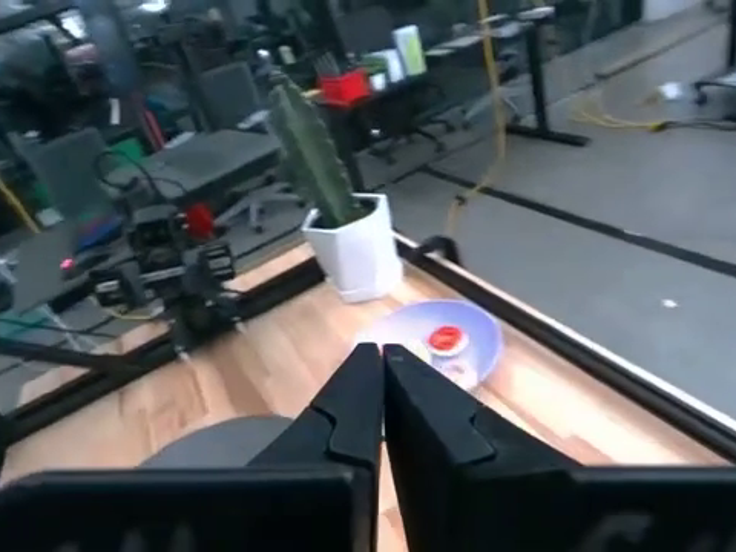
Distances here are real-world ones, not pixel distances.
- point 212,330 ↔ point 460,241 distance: 2.0 meters
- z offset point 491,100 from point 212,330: 3.3 meters
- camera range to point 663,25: 4.6 meters
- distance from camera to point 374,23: 3.5 meters
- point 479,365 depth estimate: 0.6 meters
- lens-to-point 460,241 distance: 2.6 meters
